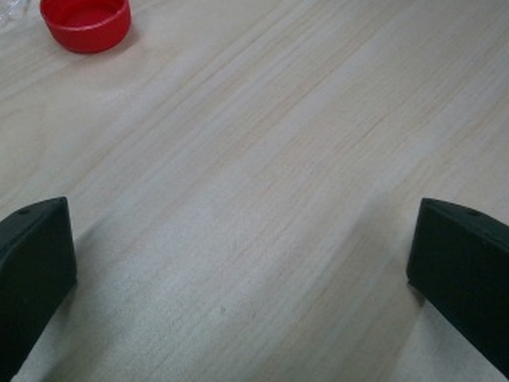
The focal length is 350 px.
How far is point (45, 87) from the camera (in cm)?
12.8
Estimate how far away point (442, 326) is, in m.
0.091
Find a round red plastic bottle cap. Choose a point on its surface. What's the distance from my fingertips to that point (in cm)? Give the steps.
Where the fingertips would meet: at (234, 211), depth ~ 11.4 cm
Round red plastic bottle cap: at (99, 31), depth ~ 12.7 cm
Ahead = object depth - fingertip depth = 12.7 - 11.4 = 1.3 cm
Right of the fingertips ~ -4.8 cm
Down from the fingertips ~ -6.5 cm
Total distance = sqrt(ahead**2 + right**2 + down**2) = sqrt(1.3**2 + (-4.8)**2 + (-6.5)**2) = 8.2 cm
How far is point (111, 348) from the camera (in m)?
0.089
